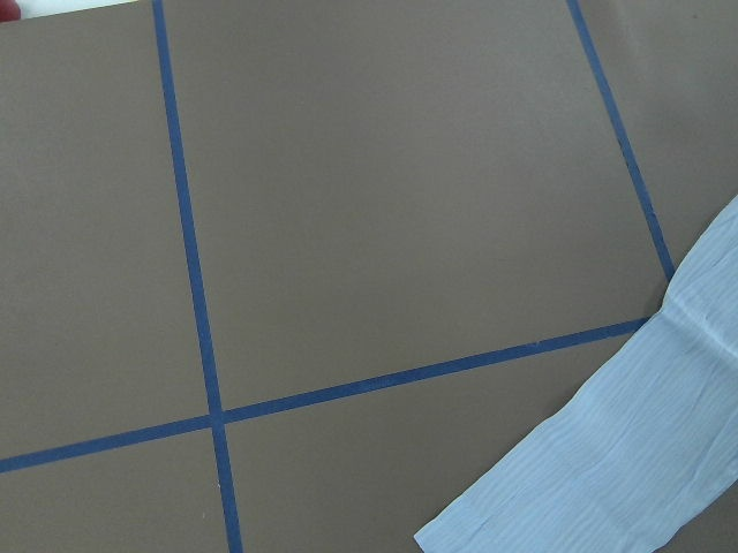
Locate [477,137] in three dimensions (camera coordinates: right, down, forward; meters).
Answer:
(0.100, -0.131, 0.494)

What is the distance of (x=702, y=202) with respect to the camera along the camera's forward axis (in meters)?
0.485

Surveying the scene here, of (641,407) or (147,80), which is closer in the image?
(641,407)

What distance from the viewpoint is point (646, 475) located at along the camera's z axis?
42.4 cm

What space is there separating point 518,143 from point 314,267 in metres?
0.220

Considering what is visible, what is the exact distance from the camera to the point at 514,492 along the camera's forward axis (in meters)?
0.419

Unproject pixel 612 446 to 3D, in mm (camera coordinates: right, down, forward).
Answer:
(195, 134, 429)

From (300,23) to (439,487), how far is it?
1.439ft

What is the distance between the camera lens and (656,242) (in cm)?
47.5

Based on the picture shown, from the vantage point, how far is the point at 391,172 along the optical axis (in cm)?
48.2

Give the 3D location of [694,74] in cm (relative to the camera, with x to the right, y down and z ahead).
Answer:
(31.6, -20.0, 51.8)

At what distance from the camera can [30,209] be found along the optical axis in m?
0.462

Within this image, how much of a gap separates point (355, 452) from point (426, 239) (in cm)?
18.7

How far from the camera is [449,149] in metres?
0.490

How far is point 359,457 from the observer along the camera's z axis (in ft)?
1.386

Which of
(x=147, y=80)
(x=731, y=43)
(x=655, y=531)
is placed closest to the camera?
(x=655, y=531)

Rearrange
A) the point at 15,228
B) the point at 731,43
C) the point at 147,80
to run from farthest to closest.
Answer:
the point at 731,43 > the point at 147,80 > the point at 15,228

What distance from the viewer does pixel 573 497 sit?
41.8cm

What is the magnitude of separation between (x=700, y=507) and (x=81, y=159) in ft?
1.946

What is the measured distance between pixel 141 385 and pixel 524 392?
1.015ft

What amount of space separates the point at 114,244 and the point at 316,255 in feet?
0.564

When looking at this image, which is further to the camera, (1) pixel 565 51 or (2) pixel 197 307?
(1) pixel 565 51

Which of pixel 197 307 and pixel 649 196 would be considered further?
pixel 649 196
